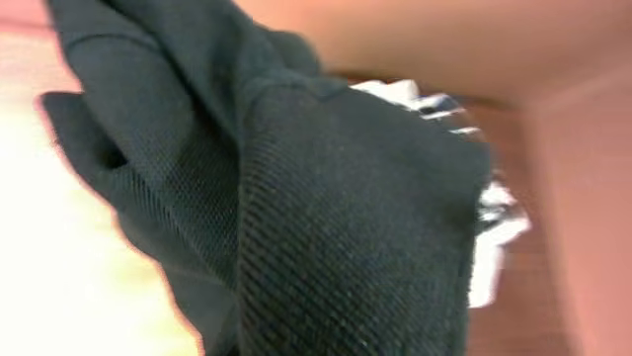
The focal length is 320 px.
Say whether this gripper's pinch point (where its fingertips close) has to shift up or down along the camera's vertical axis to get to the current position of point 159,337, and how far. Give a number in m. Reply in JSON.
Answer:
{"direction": "down", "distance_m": 0.134}

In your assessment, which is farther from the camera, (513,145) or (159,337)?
(513,145)

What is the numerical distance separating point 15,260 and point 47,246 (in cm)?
2.7

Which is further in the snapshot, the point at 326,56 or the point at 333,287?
the point at 326,56

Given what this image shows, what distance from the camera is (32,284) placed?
31.2 centimetres

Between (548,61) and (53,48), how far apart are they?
0.662m

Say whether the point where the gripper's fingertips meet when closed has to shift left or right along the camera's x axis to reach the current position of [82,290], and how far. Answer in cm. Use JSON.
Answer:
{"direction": "left", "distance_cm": 23.5}

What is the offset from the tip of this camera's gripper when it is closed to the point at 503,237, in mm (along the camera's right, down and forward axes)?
(216, 34, 267)

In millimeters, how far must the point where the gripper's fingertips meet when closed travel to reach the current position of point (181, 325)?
312

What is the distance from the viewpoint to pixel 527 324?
1.608ft

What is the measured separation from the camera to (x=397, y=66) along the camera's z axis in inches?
18.48

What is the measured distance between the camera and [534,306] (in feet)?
1.652

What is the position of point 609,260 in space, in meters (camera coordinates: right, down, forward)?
(0.471, 0.133, 0.504)

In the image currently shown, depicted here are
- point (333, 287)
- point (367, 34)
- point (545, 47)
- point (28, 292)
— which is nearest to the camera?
point (333, 287)

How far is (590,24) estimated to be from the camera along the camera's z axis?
15.55 inches

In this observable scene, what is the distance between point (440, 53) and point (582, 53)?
21.2 cm

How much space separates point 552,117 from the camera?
0.584 m

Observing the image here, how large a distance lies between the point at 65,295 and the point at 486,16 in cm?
54.7

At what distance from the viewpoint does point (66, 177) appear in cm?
34.2

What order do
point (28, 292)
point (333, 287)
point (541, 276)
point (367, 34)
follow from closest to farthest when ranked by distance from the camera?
point (333, 287), point (28, 292), point (367, 34), point (541, 276)

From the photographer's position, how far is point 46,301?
31.2cm

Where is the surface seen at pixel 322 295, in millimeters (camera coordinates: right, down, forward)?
(2, 23, 63)

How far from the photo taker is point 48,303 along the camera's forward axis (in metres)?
0.313

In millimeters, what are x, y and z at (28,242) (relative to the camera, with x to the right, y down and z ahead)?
(-286, 66, 319)

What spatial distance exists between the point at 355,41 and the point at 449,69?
0.173 meters

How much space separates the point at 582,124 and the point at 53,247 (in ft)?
2.543
